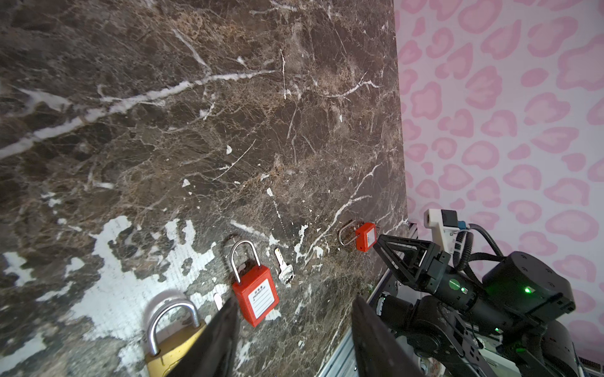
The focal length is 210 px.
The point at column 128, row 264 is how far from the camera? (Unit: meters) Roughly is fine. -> Around 0.16 meters.
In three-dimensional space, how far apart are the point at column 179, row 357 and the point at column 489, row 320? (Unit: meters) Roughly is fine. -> Around 0.41 meters.
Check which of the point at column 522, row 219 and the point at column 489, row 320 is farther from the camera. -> The point at column 522, row 219.
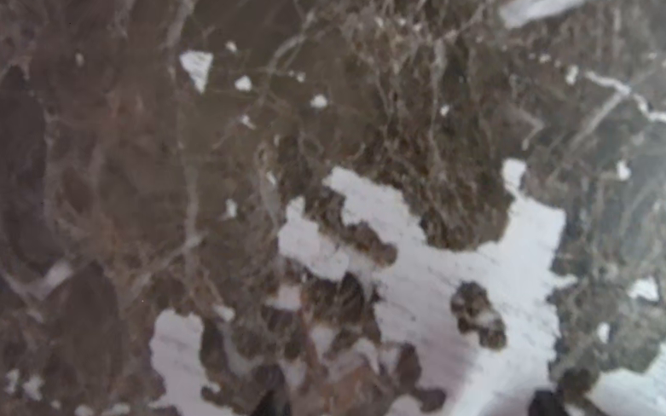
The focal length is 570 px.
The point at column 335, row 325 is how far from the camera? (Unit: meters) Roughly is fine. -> Around 0.12 meters.
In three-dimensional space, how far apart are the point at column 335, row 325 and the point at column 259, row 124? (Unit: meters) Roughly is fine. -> Around 0.04 meters.
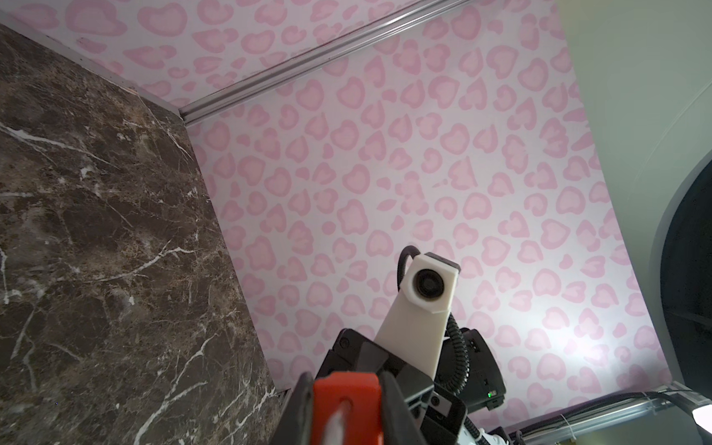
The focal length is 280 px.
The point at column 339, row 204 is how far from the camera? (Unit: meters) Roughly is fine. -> Around 0.73 meters.
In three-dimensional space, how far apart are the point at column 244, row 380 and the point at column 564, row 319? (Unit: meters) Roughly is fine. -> Around 0.79 meters.
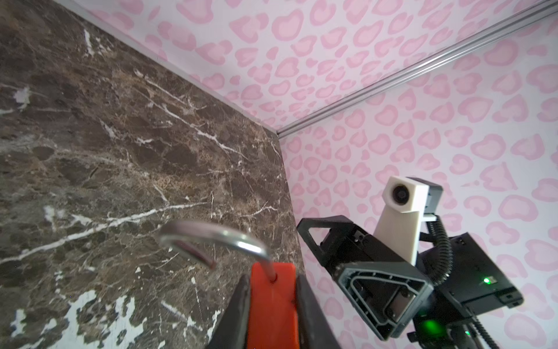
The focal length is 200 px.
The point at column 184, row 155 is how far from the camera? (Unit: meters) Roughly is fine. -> Around 0.40 meters.
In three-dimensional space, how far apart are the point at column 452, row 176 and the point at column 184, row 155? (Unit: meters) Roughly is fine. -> Around 0.77 meters.
